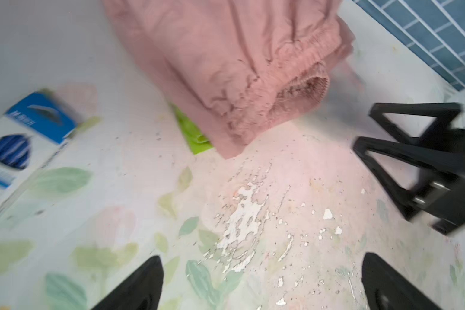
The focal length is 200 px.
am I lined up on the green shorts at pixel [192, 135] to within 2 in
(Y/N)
N

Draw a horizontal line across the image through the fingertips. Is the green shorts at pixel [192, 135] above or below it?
above

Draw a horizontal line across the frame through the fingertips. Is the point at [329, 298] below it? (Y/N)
Y

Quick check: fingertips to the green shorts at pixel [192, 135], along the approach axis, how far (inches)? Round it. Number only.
7

